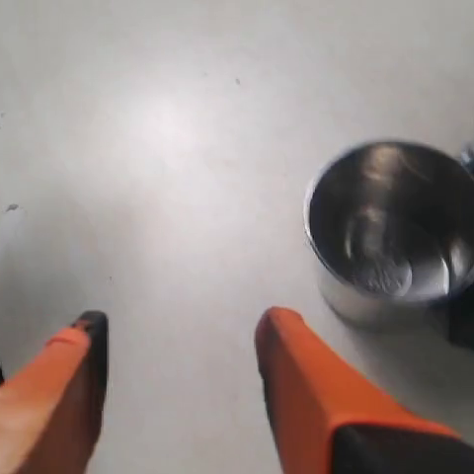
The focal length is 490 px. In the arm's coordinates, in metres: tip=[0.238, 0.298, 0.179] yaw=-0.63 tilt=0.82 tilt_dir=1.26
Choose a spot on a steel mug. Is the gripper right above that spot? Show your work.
Steel mug: pixel (398, 232)
Where the gripper would land: (288, 396)
Offset right in the picture: about 0.074 m
Offset up in the picture: about 0.095 m
Picture right, in the arm's axes = (cos(yaw), sin(yaw)) = (cos(-0.63), sin(-0.63)) = (0.808, -0.589)
Picture up, in the arm's axes = (-sin(yaw), cos(yaw)) = (0.589, 0.808)
Move = offset right * picture right + offset up * picture up = 0.074 * (0.808, -0.589) + 0.095 * (0.589, 0.808) = (0.116, 0.033) m
New position = tip + move = (0.238, 0.298) + (0.116, 0.033) = (0.354, 0.331) m
Distance to move = sqrt(0.116^2 + 0.033^2) = 0.121 m
Lined up (within 0.02 m)? 0.121 >= 0.02, so no
